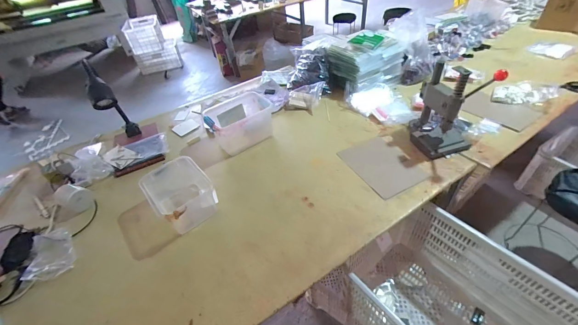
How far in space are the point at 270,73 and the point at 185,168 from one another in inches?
39.83

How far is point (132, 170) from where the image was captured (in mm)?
1072

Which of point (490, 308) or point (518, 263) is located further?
point (490, 308)

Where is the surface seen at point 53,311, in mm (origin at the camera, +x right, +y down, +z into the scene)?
(-624, 396, 702)

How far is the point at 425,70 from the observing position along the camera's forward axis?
141.3 centimetres

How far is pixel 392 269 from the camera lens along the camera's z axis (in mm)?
1125

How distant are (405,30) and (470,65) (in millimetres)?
530

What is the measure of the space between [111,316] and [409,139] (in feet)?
3.810

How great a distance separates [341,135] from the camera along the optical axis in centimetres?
117.5

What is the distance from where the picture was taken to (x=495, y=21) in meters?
1.844

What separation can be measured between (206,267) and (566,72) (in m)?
2.046

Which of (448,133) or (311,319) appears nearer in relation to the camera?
(448,133)

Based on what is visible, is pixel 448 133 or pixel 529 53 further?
pixel 529 53

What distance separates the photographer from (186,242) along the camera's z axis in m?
0.853

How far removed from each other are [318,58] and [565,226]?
162.6cm

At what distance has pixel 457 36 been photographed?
1.740 meters

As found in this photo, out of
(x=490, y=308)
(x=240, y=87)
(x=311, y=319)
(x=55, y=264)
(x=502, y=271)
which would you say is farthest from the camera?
(x=240, y=87)

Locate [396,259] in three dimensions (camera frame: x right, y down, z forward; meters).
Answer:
(0.461, 0.415, 1.138)

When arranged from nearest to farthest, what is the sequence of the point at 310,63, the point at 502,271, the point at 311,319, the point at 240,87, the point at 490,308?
the point at 502,271 < the point at 490,308 < the point at 311,319 < the point at 310,63 < the point at 240,87

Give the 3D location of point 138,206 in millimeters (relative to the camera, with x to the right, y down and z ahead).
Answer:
(-532, 156, 940)

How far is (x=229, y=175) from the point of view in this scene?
3.457 ft

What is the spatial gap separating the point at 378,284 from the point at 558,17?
2.136 m

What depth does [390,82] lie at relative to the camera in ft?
4.788
